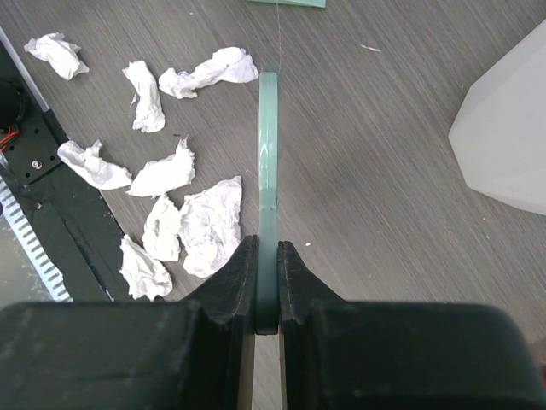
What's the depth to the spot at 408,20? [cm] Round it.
38
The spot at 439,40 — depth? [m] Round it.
0.38
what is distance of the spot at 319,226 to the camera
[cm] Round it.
40
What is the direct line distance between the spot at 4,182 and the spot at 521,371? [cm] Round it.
55
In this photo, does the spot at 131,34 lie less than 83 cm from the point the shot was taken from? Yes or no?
yes
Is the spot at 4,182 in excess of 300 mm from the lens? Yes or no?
yes
